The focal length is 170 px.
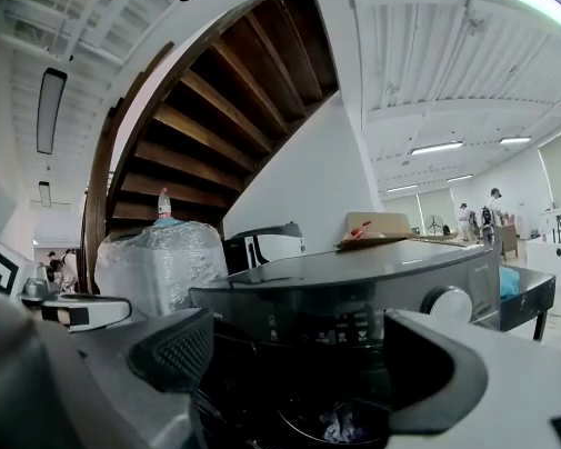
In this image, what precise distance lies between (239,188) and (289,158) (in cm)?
64.7

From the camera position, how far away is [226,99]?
3.611 feet

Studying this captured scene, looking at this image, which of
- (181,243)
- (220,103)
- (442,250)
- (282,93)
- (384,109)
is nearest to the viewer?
(442,250)

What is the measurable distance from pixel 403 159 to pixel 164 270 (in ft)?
14.468

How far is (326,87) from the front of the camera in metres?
1.528

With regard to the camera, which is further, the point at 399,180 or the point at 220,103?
the point at 399,180

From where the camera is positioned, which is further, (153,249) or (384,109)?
(384,109)

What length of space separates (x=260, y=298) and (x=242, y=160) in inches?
63.27

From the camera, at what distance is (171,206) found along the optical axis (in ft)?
4.969

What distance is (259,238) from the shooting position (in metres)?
1.251

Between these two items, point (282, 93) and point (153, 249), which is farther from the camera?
point (282, 93)

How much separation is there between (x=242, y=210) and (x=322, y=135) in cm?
122.5

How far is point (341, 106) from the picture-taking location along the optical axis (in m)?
1.578

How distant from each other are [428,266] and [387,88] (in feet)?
8.123

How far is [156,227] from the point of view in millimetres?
584

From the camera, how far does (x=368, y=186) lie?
149.8 centimetres

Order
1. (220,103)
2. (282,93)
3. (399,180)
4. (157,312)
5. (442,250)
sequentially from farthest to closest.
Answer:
(399,180) > (282,93) > (220,103) > (157,312) > (442,250)

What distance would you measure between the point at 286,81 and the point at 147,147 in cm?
117.6

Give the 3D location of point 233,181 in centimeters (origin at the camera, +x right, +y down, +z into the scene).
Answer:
(-51.3, -47.0, 179.6)

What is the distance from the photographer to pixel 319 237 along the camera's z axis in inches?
64.05

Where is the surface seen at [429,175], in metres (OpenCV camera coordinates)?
(4.134, -1.438, 3.613)

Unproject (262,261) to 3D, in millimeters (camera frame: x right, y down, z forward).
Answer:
(-133, 274, 1219)

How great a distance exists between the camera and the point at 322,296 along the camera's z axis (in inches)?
8.20
